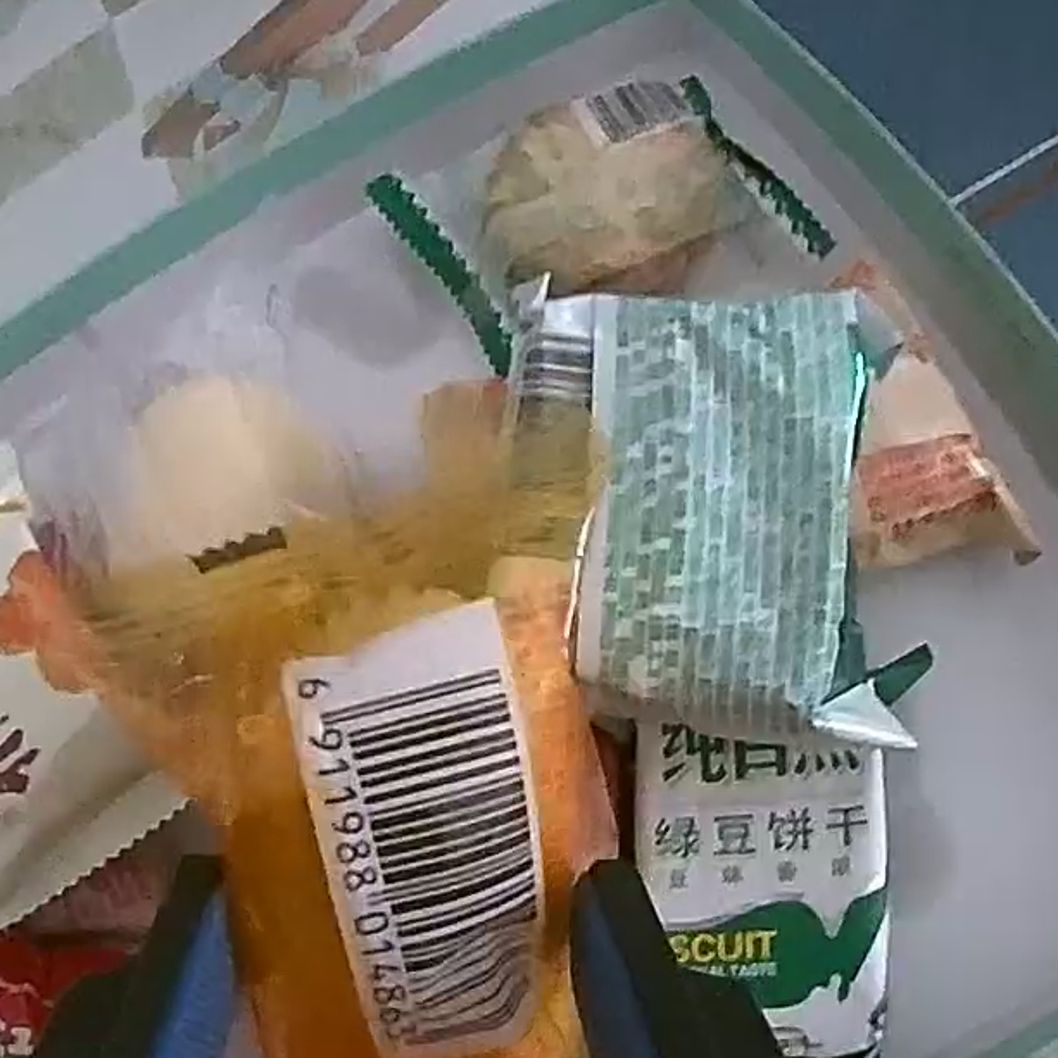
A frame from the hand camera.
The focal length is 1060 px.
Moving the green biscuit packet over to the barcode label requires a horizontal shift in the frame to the left.
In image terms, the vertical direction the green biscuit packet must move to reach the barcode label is down.
